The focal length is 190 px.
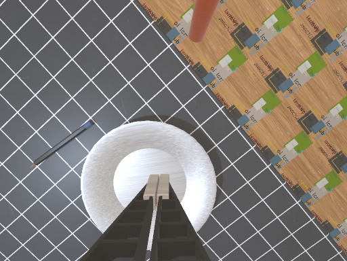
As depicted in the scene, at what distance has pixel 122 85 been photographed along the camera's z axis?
0.264 metres

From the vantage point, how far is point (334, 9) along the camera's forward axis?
1058mm

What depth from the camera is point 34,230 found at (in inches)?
11.65

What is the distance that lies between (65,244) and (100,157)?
160 mm

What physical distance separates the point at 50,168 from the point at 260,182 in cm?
31.1

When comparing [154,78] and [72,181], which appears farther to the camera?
[72,181]

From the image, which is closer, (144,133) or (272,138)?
(144,133)

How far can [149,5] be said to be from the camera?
106.3 cm

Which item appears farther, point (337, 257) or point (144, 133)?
point (337, 257)

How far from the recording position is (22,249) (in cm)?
30.1

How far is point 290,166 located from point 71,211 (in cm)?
126.0

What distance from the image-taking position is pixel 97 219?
0.273m

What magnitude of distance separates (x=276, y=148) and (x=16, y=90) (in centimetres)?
125.1

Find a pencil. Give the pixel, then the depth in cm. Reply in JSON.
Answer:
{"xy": [62, 143], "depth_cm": 26.9}

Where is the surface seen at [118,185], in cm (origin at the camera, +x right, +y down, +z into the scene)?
(-8.0, 8.0, 28.0)

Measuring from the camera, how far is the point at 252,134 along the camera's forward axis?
45.66 inches

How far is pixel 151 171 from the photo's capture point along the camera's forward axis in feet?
0.908

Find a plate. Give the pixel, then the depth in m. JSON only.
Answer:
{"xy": [134, 165], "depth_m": 0.276}

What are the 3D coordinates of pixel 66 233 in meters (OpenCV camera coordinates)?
(-0.167, 0.159, 0.296)
